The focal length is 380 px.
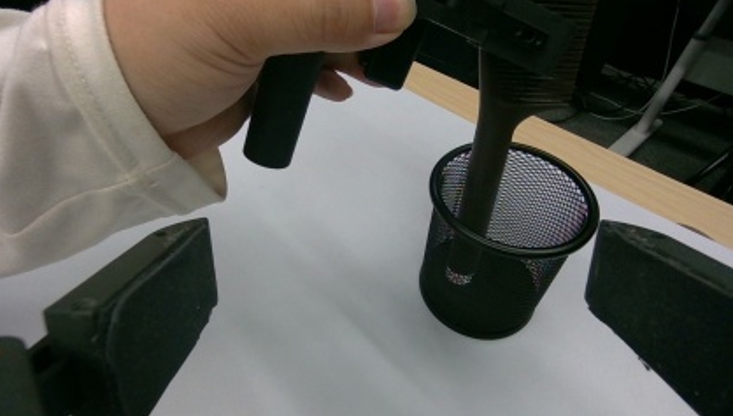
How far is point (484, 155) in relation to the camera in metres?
0.20

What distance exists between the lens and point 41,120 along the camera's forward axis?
0.13m

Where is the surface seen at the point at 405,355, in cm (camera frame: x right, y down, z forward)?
(2.6, 9.5, 24.6)

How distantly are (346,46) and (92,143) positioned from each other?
0.317ft

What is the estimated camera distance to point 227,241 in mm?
308

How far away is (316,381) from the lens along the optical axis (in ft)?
0.77

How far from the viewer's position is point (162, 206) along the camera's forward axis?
0.16m

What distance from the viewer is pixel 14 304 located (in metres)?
0.27

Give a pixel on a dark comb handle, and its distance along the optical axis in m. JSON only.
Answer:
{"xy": [484, 146], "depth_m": 0.197}

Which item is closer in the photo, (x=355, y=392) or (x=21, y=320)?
(x=355, y=392)

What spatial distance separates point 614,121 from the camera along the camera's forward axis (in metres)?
1.60

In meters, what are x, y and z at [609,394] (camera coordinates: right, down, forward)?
(0.148, 0.113, 0.230)

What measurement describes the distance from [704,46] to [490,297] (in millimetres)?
1554

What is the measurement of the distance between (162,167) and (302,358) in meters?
0.15

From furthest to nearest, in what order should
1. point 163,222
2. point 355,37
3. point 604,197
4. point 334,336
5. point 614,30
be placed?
point 614,30
point 604,197
point 163,222
point 334,336
point 355,37

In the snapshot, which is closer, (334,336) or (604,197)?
(334,336)

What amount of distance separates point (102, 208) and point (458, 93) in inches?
17.90

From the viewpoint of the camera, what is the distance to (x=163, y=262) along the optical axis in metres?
0.07

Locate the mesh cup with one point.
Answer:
[507,260]
